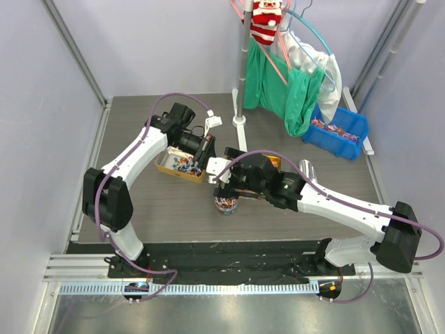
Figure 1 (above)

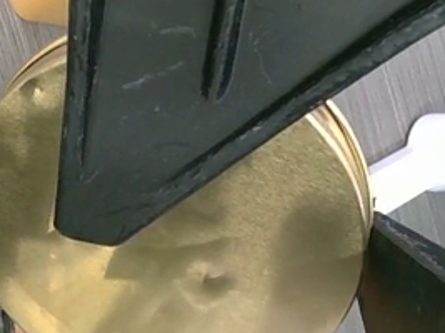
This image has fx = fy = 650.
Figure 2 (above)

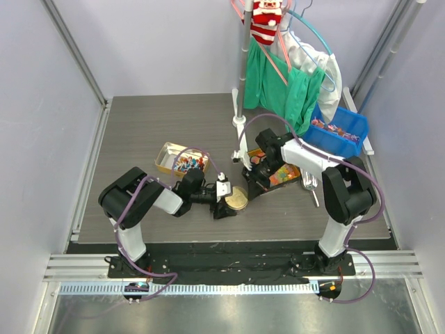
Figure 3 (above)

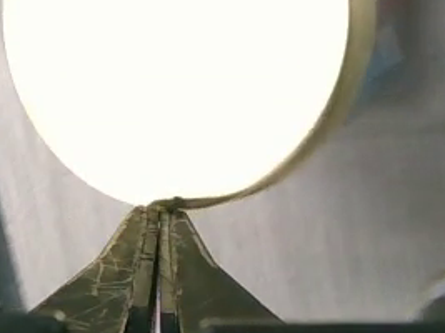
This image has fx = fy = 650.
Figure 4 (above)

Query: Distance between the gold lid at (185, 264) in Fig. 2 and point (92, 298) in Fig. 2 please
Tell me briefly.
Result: About 2.3 centimetres.
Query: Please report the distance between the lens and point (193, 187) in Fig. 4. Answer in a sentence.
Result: I'd say 14.0 centimetres.
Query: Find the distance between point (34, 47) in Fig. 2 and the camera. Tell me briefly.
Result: Somewhere near 33.8 centimetres.
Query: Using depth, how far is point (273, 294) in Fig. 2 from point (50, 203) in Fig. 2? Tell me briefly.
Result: approx 4.8 centimetres
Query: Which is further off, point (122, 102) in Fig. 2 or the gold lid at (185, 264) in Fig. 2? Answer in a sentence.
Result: The gold lid at (185, 264) in Fig. 2 is more distant.
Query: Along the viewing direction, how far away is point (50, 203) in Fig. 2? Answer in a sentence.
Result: Point (50, 203) in Fig. 2 sits about 12.9 centimetres away.
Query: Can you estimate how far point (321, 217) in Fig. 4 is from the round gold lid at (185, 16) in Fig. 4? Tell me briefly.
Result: Approximately 9.5 centimetres.
